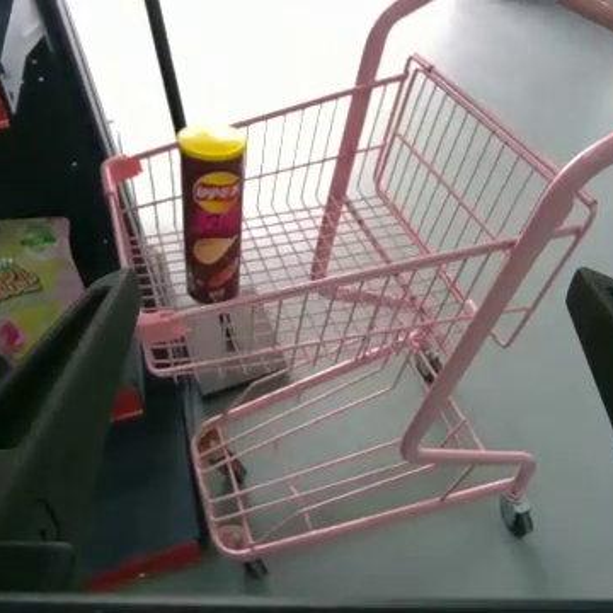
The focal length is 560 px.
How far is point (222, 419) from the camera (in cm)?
113.8
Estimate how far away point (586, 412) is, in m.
1.291
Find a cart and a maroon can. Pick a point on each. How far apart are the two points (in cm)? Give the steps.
Cart: at (566, 188), depth: about 48.4 cm
Maroon can: at (211, 215), depth: about 60.2 cm
Gap in the image plane: about 32.6 cm
Depth gap = 60.2 - 48.4 = 11.8 cm
Straight-line distance = sqrt(gap in the image plane^2 + depth gap^2) = sqrt(32.6^2 + 11.8^2) = 34.7 cm
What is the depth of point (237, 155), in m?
0.566
